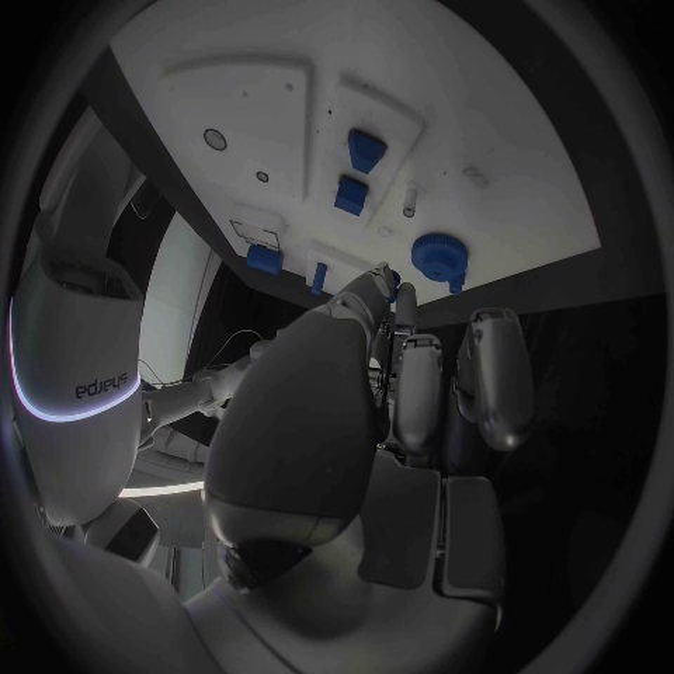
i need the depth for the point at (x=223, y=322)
The distance between the lens and the point at (x=223, y=322) is 170 centimeters.
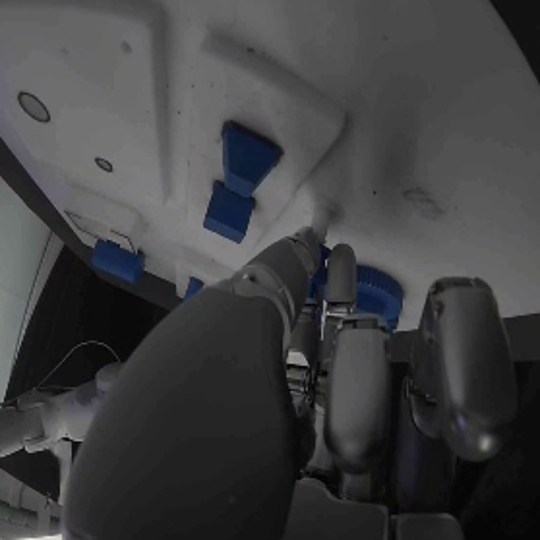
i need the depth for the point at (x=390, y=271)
The distance between the lens and the point at (x=390, y=271) is 16 centimeters.
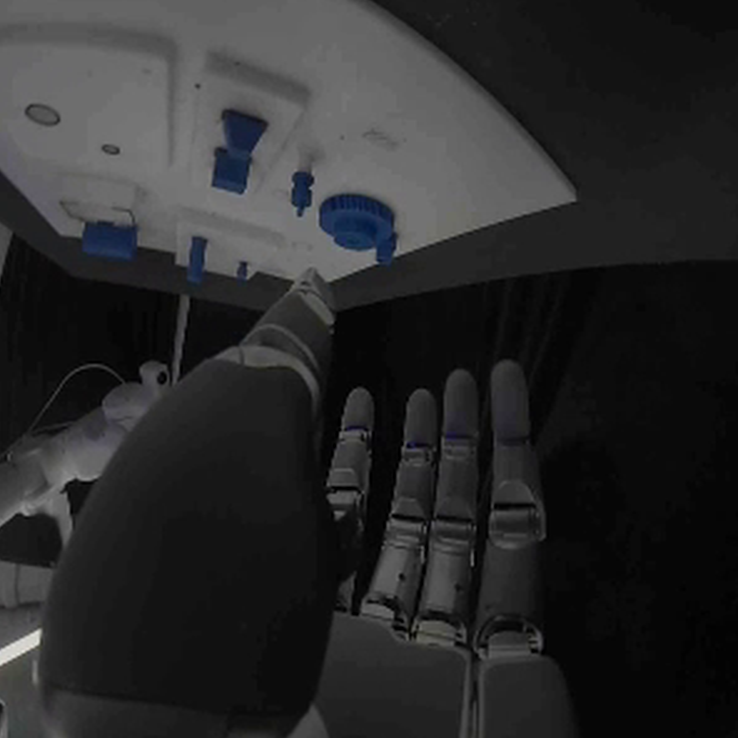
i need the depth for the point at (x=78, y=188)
The distance between the lens and the point at (x=78, y=188) is 21 centimeters.
